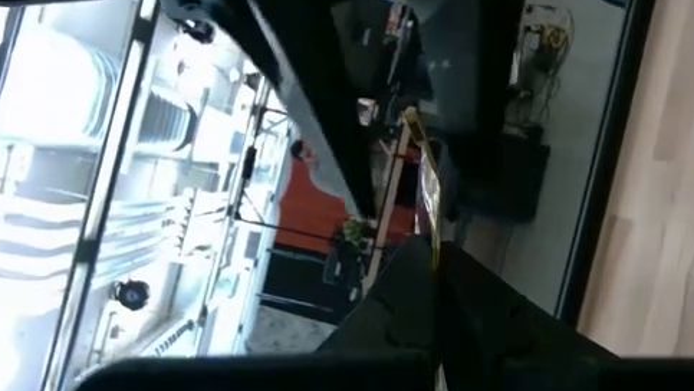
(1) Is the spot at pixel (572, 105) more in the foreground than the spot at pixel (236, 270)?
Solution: Yes.
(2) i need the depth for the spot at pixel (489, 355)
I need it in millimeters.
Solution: Approx. 63 millimetres.
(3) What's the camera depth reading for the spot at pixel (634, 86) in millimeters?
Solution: Approx. 427 millimetres.
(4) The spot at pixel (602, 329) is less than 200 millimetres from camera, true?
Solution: No.
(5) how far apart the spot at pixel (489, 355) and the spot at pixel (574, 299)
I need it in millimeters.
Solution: Approx. 442 millimetres.
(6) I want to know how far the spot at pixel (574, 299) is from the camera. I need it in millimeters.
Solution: Approx. 445 millimetres.
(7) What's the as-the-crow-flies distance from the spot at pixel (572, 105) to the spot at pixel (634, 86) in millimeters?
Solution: Approx. 2328 millimetres.
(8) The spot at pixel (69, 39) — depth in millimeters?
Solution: Approx. 2764 millimetres.
